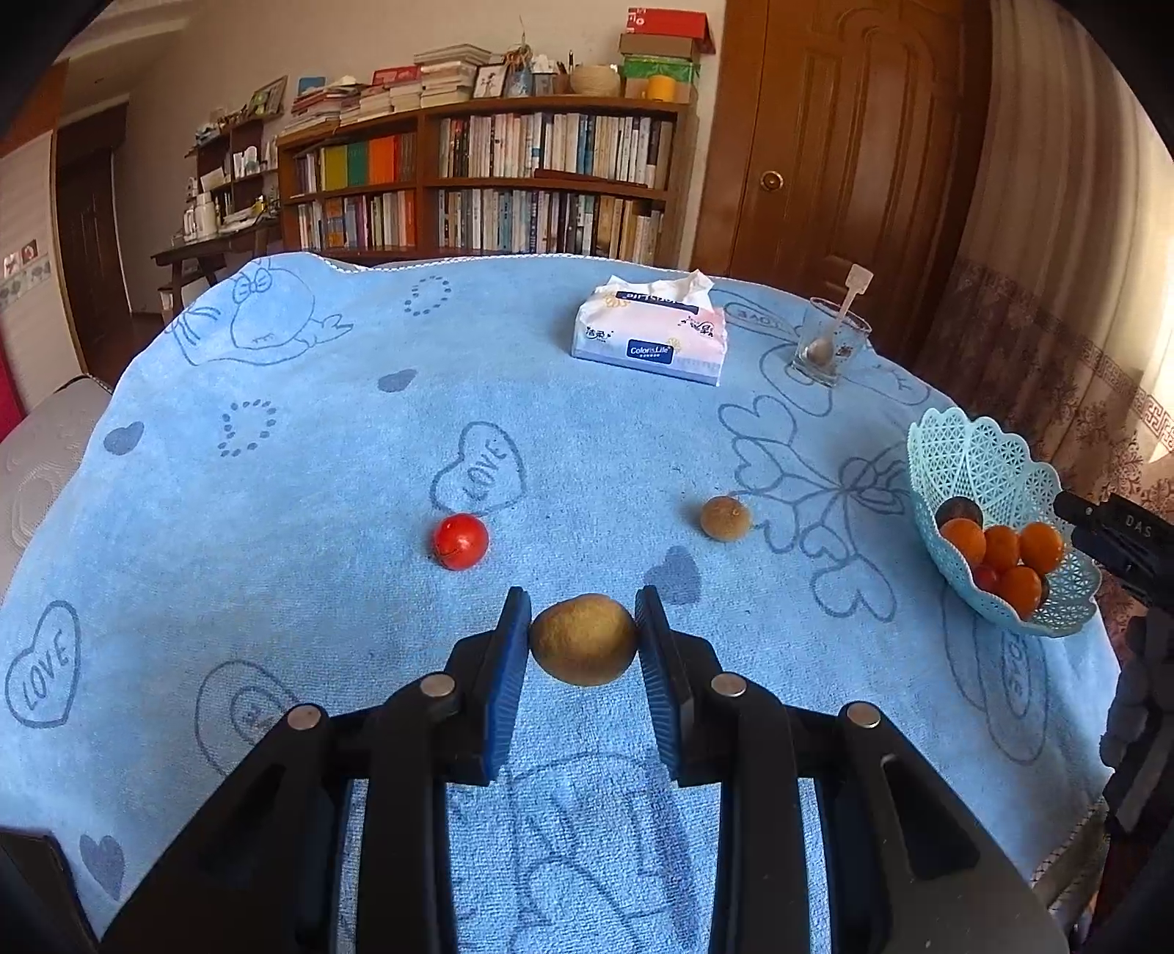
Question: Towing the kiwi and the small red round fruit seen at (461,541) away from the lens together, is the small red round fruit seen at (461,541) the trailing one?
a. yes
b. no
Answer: b. no

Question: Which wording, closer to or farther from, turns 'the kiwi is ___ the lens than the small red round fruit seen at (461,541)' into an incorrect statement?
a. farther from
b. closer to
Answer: a. farther from

